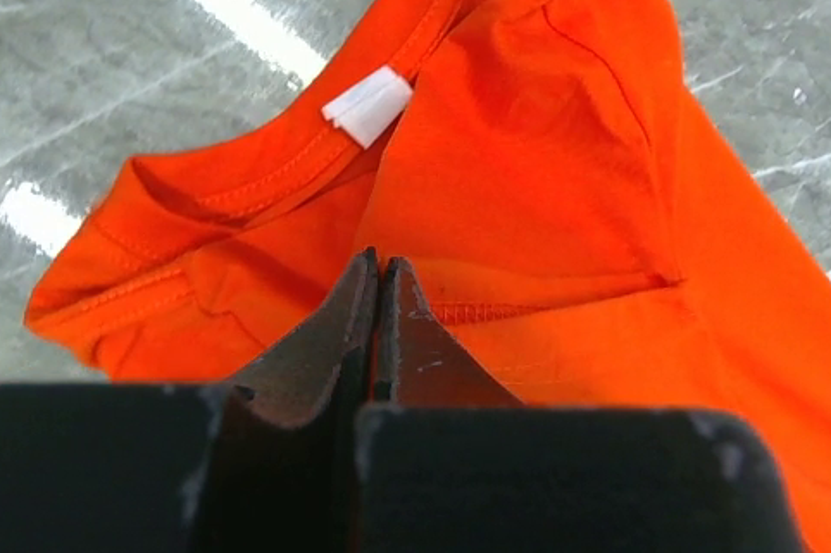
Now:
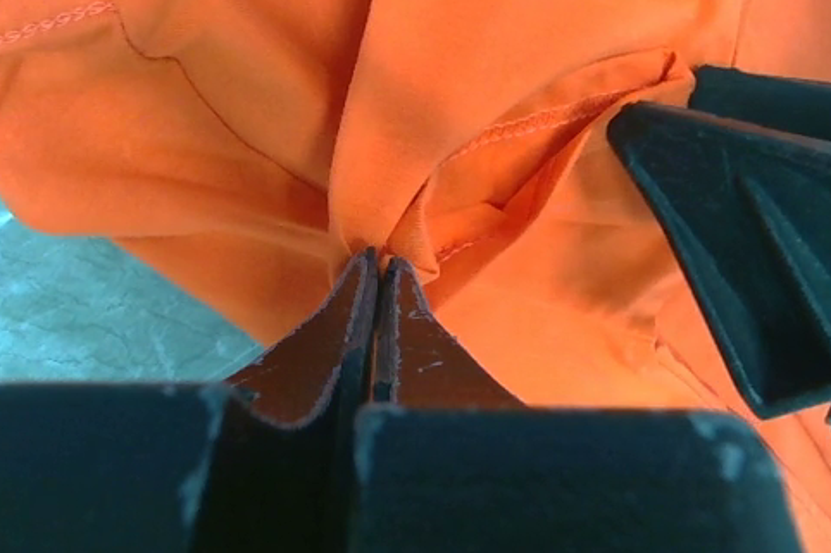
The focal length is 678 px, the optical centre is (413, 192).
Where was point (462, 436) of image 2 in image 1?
on the gripper
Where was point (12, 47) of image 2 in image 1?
[139, 317]
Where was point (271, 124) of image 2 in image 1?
hidden
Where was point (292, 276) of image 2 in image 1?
hidden
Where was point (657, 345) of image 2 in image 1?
hidden
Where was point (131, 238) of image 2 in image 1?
hidden
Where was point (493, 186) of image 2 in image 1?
hidden
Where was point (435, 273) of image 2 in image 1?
hidden
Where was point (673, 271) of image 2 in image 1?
hidden
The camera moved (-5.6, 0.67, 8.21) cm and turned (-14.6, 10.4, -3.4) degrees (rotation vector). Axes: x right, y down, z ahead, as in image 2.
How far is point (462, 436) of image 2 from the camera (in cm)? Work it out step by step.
Same point in image 1: it moves with the camera, so can't triangulate
Depth by eye: about 3.2 cm
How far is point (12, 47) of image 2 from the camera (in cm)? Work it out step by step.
Same point in image 1: (139, 317)
Lens distortion: small
With the camera's turn undone = (139, 317) rotated by (14.6, -10.4, 3.4) degrees = (-16, 124)
Disparity in y = 124 - 47 = 77 px
Pixels from centre = 124 - 192 = -68 px
Depth = (focal length * move down - pixels from centre * move ahead) / disparity = (678 * 0.67 - (-68) * 8.21) / 77 = (454.26 - (-558.28)) / 77 = 1012.54 / 77 = 13.1 cm
